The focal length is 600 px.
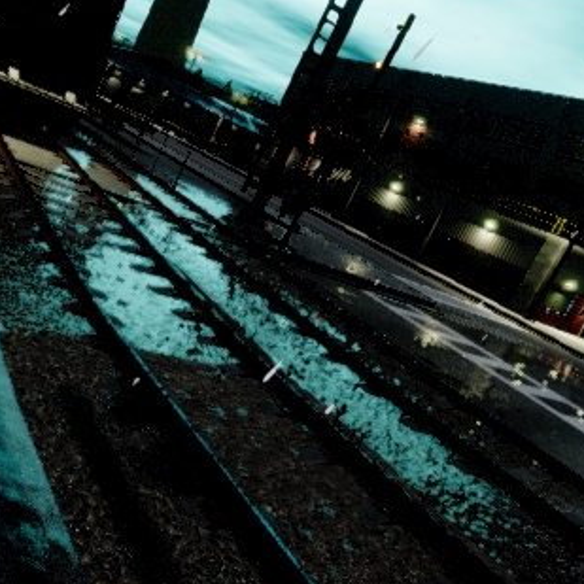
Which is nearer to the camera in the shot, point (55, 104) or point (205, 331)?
point (205, 331)

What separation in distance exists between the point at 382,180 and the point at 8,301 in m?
42.8

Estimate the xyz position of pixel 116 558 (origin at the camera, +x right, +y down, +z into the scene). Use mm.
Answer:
(-1094, 1631, 3776)

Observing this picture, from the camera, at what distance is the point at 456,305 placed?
1167 inches

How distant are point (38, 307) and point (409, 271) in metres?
31.1

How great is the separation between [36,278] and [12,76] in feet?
33.3

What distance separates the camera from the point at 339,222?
156ft

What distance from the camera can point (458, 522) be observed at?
6947mm

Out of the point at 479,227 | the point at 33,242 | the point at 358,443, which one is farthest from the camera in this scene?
the point at 479,227

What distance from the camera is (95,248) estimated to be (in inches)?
374

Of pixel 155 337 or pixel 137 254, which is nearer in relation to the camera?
pixel 155 337

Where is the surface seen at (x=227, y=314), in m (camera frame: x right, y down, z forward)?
(-1.10, 0.36, 10.13)

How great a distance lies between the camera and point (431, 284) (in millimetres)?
34438

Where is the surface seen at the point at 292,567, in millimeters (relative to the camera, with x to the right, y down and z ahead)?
(-38, 1731, 4127)

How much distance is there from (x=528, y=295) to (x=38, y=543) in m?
37.2

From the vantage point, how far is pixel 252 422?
6.47 m

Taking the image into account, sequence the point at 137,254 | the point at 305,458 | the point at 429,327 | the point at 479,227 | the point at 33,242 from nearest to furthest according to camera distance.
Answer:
the point at 305,458 < the point at 33,242 < the point at 137,254 < the point at 429,327 < the point at 479,227

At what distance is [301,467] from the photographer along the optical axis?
239 inches

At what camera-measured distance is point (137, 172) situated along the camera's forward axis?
20059 mm

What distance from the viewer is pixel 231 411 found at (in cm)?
647

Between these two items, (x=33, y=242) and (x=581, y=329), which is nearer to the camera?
(x=33, y=242)

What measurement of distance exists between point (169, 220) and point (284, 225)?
1302cm

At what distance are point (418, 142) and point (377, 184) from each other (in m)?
6.95
